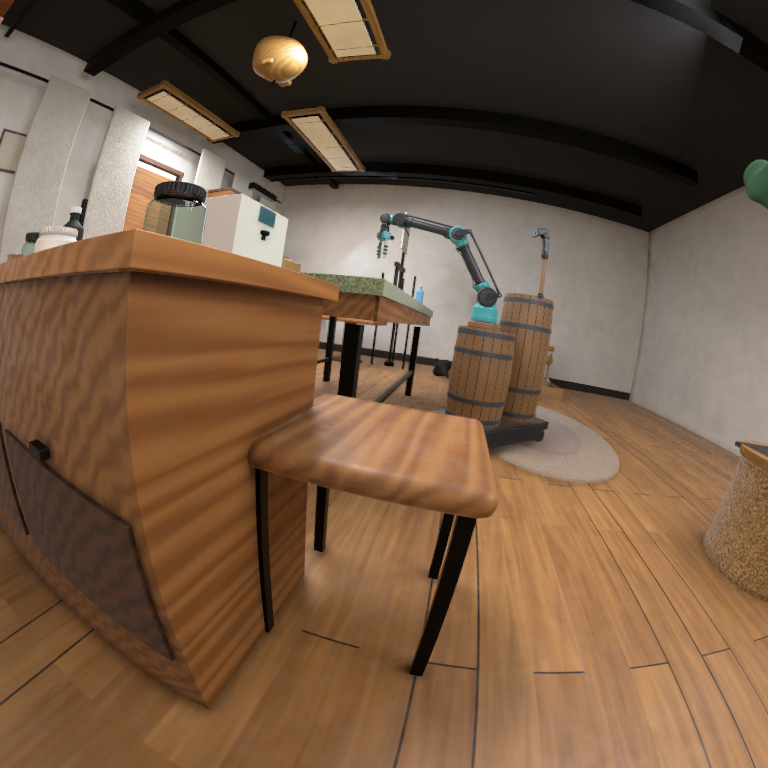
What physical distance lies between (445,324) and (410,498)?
570.0cm

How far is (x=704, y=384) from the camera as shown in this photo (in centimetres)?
322.7

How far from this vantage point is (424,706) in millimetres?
488

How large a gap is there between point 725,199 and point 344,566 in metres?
5.719

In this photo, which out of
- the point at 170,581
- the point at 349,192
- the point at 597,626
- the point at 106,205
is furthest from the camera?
the point at 349,192

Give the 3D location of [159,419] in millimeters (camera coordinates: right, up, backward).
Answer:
(-245, -39, -325)

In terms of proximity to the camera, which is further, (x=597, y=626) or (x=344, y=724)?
(x=597, y=626)

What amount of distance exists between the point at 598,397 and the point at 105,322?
6303mm

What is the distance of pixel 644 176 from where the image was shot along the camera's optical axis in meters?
3.115

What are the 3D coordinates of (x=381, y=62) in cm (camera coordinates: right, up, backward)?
(-2.4, 304.5, -231.0)

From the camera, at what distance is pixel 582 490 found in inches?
62.90

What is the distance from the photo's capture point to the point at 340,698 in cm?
49.3

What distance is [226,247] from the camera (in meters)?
1.177

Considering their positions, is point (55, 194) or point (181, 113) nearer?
point (55, 194)

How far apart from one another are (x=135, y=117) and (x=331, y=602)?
454.3 cm

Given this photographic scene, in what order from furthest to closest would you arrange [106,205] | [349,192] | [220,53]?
[349,192], [106,205], [220,53]

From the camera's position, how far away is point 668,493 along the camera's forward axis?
1.552 m

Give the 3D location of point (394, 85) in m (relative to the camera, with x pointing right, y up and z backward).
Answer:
(0.109, 3.099, -2.690)

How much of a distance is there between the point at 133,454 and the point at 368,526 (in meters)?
0.998

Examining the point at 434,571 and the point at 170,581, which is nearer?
the point at 170,581

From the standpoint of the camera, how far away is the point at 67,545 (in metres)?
0.368

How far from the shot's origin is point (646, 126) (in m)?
2.154

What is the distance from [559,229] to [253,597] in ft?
21.545
